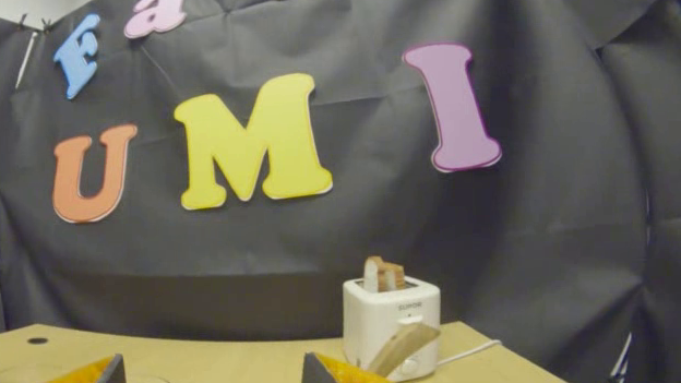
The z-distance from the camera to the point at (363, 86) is 0.765 m.
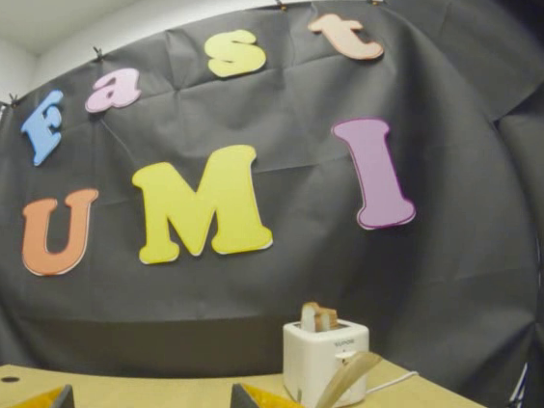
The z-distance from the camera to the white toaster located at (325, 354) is 0.463 m.
